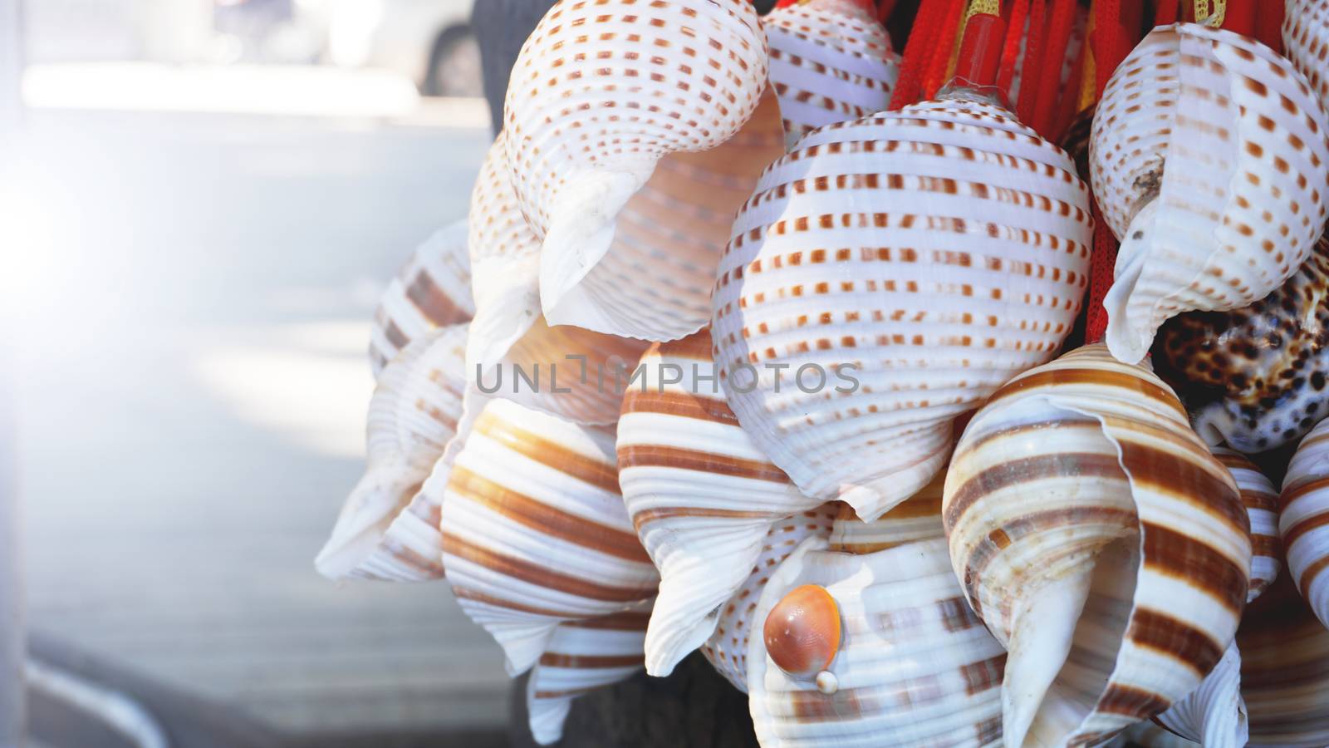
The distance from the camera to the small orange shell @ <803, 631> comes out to 412 mm.
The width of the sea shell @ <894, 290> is 101 mm.
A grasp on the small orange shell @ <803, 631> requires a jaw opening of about 19 mm.
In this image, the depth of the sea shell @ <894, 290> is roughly 386 mm.
